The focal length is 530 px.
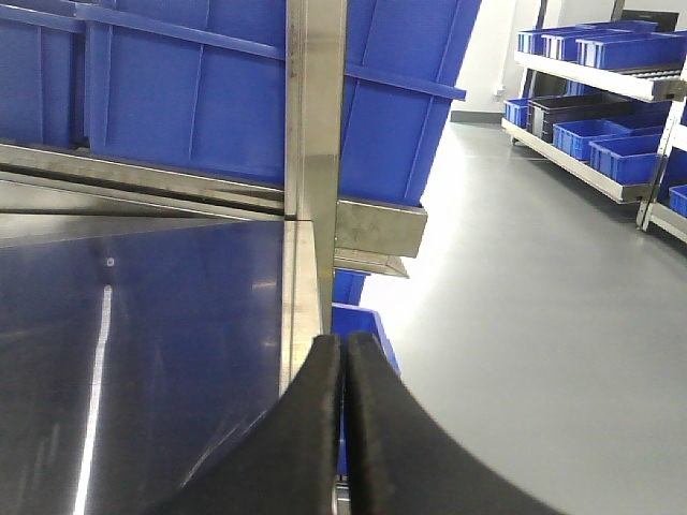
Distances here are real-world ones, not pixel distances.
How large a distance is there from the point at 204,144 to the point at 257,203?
10.1cm

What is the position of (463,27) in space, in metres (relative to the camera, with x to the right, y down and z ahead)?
(0.151, -0.267, 0.674)

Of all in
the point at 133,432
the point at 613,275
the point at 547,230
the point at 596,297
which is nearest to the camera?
the point at 133,432

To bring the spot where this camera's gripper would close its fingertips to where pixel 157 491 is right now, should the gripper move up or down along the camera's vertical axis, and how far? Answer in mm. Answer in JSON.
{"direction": "down", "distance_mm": 103}

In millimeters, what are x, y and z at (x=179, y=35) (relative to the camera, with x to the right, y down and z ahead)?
(-188, -234, 617)

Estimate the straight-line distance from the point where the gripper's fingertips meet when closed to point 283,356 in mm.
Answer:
286

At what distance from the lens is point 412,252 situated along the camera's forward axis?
2.426 feet

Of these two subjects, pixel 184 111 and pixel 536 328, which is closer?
pixel 184 111

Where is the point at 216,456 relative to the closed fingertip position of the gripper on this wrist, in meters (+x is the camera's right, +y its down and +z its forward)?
(-0.073, 0.095, 0.185)

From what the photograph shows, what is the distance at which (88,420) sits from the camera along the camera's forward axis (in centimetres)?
32.5

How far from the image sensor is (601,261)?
8.109 feet

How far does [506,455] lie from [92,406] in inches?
49.38

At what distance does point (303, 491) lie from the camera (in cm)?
6.2

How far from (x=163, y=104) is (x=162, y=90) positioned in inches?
0.67

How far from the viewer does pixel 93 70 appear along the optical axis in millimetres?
633

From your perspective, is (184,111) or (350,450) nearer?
(350,450)

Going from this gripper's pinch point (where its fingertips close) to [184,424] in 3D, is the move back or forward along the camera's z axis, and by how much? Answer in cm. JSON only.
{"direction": "forward", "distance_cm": 20.7}

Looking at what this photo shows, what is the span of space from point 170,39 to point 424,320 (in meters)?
1.493

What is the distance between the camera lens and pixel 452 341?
1810 mm

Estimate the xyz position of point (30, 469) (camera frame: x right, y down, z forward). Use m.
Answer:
(-0.168, 0.124, 0.288)

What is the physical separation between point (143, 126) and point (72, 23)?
13.5 centimetres

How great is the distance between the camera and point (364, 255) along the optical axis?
2.469 feet

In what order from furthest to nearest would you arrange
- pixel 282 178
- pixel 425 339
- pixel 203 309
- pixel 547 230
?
pixel 547 230 → pixel 425 339 → pixel 282 178 → pixel 203 309

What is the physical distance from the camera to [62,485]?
28.0cm

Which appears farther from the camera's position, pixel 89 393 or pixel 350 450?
pixel 89 393

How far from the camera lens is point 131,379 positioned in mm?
362

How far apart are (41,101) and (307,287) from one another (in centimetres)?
43.1
